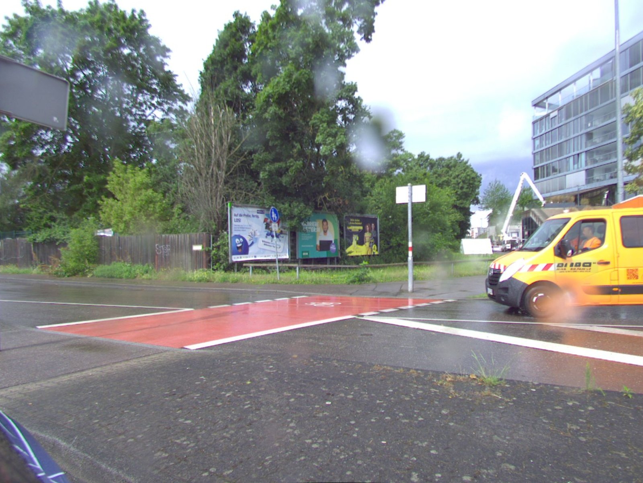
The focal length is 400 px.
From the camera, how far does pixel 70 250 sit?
20655 millimetres

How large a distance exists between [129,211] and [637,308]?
20.9 metres

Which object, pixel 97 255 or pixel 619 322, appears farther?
pixel 97 255

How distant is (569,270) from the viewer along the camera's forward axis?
26.0 ft

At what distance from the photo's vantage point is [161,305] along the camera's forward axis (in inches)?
762

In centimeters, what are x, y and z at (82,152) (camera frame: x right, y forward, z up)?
(-1858, 3215, 673)

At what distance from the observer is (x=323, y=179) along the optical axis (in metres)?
21.0

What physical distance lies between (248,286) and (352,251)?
10823 mm

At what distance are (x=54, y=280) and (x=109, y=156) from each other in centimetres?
2264

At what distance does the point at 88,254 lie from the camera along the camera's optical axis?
834 inches

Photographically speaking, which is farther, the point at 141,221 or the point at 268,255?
the point at 141,221

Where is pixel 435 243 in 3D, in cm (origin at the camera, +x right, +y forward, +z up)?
(743, 2584, -14)

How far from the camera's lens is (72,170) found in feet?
116

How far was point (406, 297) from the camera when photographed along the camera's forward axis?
12105 millimetres

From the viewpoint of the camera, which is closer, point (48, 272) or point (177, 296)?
point (177, 296)

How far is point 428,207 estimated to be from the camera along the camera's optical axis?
29.2 m

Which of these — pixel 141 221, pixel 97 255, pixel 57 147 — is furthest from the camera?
pixel 57 147

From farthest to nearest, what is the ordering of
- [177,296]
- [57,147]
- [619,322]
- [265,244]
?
[57,147] → [265,244] → [177,296] → [619,322]

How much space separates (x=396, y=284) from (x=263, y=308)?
742cm

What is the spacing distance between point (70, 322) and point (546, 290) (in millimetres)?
9667

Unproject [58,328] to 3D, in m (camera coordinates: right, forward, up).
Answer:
(-4.83, 7.66, -1.55)

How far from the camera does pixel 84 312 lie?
9.60 m

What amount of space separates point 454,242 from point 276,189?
1322 cm
